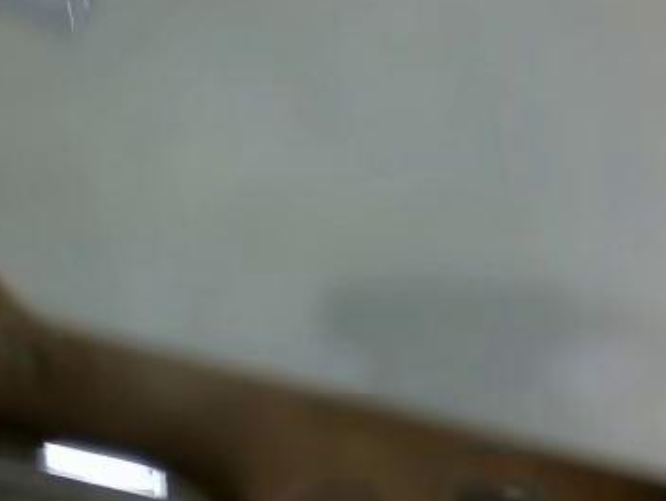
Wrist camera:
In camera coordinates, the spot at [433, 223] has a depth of 49 cm.
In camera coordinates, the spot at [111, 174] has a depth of 48 cm.
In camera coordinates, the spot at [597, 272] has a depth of 49 cm.
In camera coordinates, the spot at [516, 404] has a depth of 49 cm.
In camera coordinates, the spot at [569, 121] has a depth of 49 cm.
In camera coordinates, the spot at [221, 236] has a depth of 48 cm.
